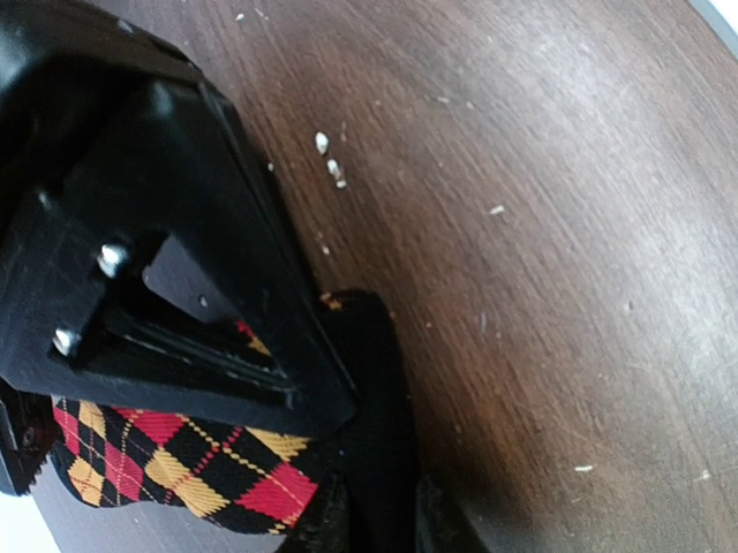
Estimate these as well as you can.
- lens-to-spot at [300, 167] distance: 10.0 centimeters
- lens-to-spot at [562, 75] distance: 7.2 centimeters
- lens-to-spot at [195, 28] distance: 11.4 centimeters
